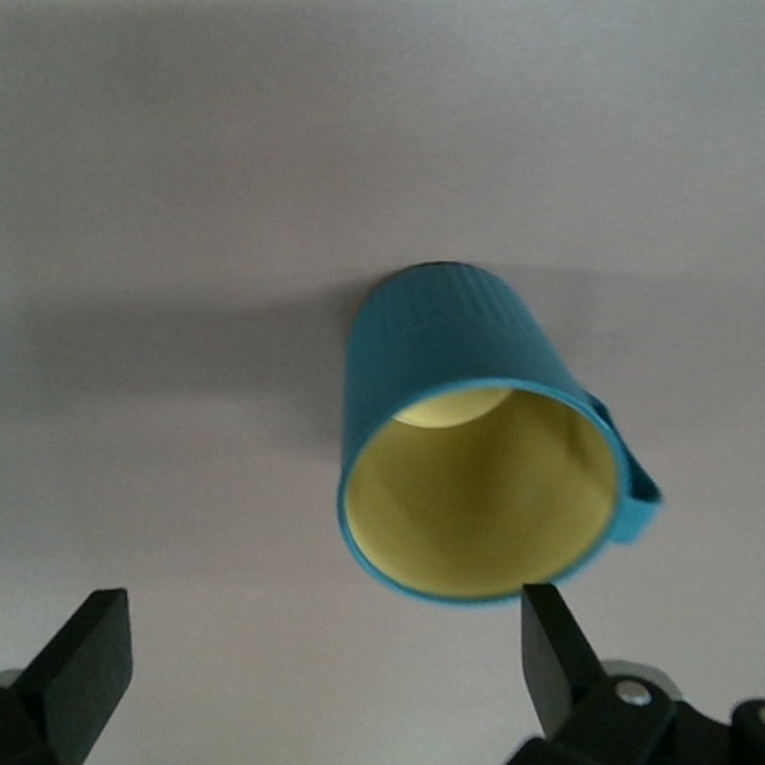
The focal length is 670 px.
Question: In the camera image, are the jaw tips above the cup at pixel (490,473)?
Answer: no

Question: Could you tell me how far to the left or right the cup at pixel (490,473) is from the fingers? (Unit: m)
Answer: 0.057 m right

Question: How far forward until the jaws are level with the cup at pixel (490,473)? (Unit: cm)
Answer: around 8.7 cm

